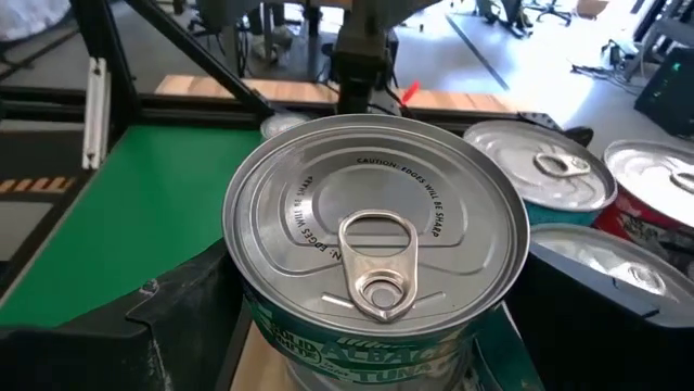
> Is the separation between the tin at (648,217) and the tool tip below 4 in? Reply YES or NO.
NO.
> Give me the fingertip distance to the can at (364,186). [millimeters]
23 mm.
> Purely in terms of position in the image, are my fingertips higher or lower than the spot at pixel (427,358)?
Higher.
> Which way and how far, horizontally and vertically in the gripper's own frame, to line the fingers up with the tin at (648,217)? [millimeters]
Right 158 mm, down 24 mm.
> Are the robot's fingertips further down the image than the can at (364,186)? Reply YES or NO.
YES.
